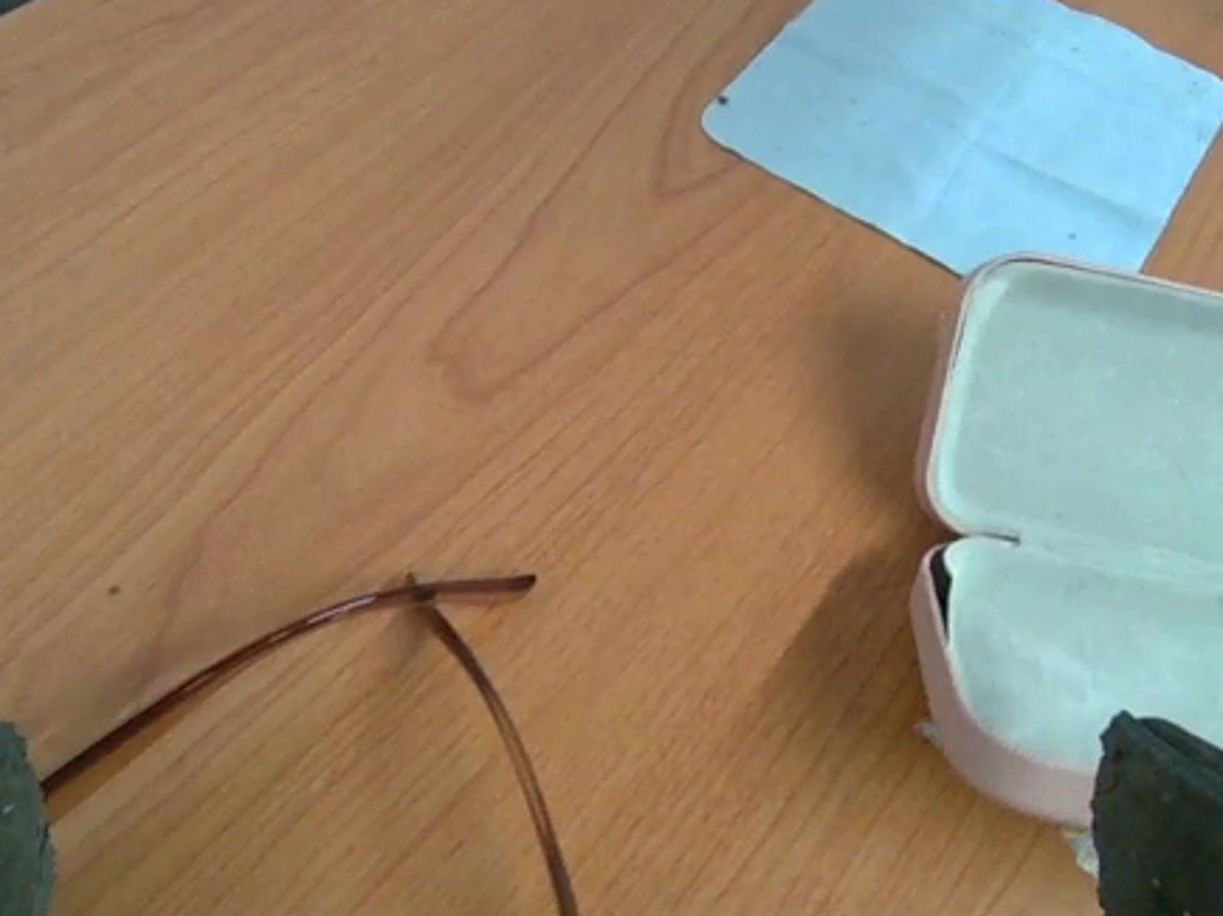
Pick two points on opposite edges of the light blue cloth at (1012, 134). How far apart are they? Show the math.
True size ≈ 13.3 cm
Edge pixels: (796, 21), (1167, 216)
Size in pixels = √((1167 − 796)² + (216 − 21)²) = 419 px
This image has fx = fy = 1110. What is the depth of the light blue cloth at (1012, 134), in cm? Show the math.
Distance from the camera = focal length × true size ÷ size in pixels = 1110 × 13.3 ÷ 419 = 35.2 cm
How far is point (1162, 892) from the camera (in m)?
0.083
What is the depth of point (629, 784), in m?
0.232
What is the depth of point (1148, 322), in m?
0.261
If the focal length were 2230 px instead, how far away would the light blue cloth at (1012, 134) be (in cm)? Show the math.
Distance from the camera = focal length × true size ÷ size in pixels = 2230 × 13.3 ÷ 419 = 70.8 cm
